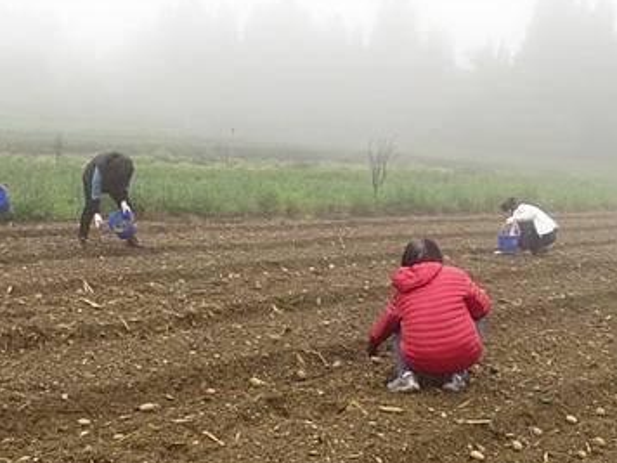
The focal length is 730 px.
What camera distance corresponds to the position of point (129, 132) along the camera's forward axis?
177ft

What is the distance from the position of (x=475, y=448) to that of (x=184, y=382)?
214 centimetres

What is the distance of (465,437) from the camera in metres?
4.95

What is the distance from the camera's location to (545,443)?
199 inches

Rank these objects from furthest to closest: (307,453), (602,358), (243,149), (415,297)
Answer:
1. (243,149)
2. (602,358)
3. (415,297)
4. (307,453)

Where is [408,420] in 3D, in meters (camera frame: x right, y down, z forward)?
(0.68, 1.31, 5.09)

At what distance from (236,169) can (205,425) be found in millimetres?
20023

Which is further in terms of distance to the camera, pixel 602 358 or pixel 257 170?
pixel 257 170

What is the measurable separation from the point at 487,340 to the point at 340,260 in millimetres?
3518

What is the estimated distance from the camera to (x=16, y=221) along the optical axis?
11.5m

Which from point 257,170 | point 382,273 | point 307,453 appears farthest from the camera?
point 257,170

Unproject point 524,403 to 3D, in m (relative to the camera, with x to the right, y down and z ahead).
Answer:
(1.62, 1.30, 5.66)

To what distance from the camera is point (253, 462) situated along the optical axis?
14.1 ft

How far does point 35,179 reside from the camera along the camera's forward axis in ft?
50.4

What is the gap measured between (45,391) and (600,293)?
7341 mm

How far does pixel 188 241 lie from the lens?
10.8 m

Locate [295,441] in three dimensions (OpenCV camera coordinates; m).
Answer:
(-0.08, 1.34, 4.64)

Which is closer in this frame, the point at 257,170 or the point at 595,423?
the point at 595,423

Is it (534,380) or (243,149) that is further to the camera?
(243,149)

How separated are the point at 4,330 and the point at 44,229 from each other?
195 inches

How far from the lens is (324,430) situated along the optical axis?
15.9 feet

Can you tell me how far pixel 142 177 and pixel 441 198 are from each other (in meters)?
7.43

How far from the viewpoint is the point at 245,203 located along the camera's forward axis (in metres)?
14.7
